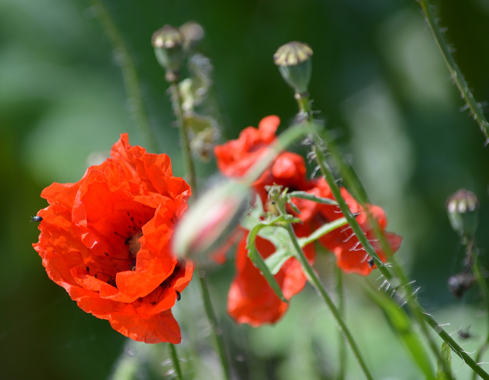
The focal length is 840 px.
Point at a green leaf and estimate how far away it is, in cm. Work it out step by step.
Position in the image: (403, 330)
Endpoints: (368, 288), (436, 378)
Span in the image = √((436 − 368)² + (378 − 288)²) = 113 px
Actual span ≈ 3.2 cm
Distance from the camera = focal length × actual span / span in the image = 840 × 3.2 / 113 = 23.8 cm
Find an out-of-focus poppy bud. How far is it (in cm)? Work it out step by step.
Position in the image: (211, 219)
Endpoints: (178, 254), (245, 184)
Span in the image = √((245 − 178)² + (254 − 184)²) = 97 px
Actual span ≈ 2.4 cm
Distance from the camera = focal length × actual span / span in the image = 840 × 2.4 / 97 = 20.8 cm
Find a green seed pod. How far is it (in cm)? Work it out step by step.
Position in the image: (169, 50)
Endpoints: (165, 25), (174, 79)
Span in the image = √((174 − 165)² + (79 − 25)²) = 55 px
Actual span ≈ 2.0 cm
Distance from the camera = focal length × actual span / span in the image = 840 × 2.0 / 55 = 30.5 cm
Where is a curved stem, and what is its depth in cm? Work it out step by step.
Position in the image: (193, 190)
Endpoints: (174, 82), (225, 378)
Span in the image = √((225 − 174)² + (378 − 82)²) = 300 px
Actual span ≈ 10.7 cm
Distance from the camera = focal length × actual span / span in the image = 840 × 10.7 / 300 = 30.0 cm
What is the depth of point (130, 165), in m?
0.277
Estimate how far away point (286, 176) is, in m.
0.309
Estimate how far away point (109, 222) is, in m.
0.290
